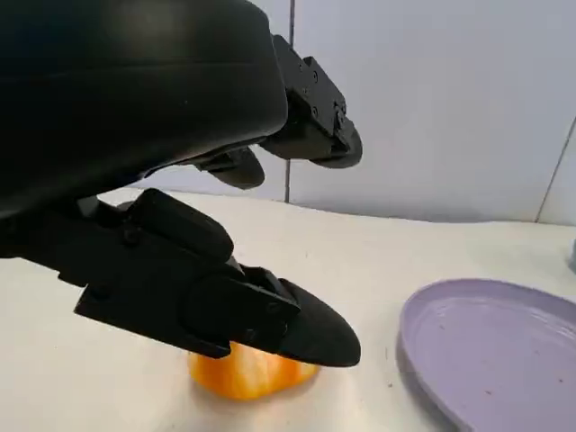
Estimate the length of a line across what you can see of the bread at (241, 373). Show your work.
Actual size ≈ 7.8 cm
Edges: (189, 359), (291, 387)
Apparent size = √((291 − 189)² + (387 − 359)²) = 106 px
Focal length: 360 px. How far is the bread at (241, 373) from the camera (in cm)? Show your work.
Depth = focal length × actual size ÷ apparent size = 360 × 7.8 ÷ 106 = 26.5 cm
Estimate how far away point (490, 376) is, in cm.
27.8
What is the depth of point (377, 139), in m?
0.540
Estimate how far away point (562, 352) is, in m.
0.305
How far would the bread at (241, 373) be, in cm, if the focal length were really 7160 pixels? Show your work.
Depth = focal length × actual size ÷ apparent size = 7160 × 7.8 ÷ 106 = 526.9 cm
